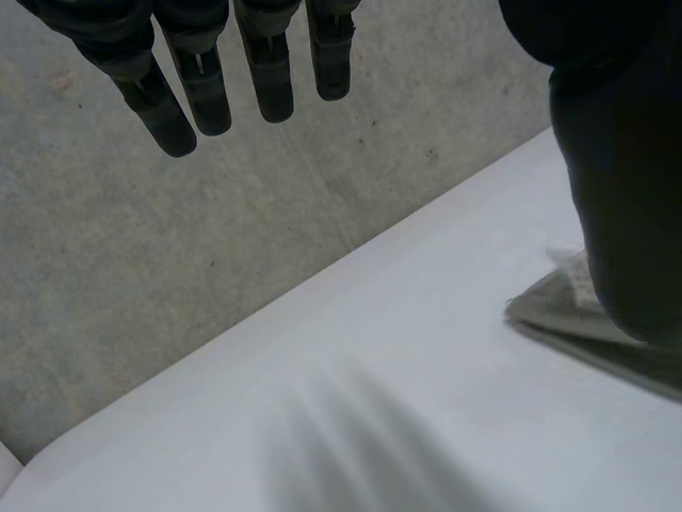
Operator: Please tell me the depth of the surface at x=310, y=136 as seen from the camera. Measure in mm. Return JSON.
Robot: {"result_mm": 669}
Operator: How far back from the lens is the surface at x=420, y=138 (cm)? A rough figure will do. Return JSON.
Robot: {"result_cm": 74}
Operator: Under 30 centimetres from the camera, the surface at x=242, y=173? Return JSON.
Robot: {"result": false}
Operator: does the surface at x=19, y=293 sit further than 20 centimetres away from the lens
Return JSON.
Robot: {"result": true}
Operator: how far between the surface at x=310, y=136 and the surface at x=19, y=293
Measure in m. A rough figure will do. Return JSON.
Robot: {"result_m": 0.47}
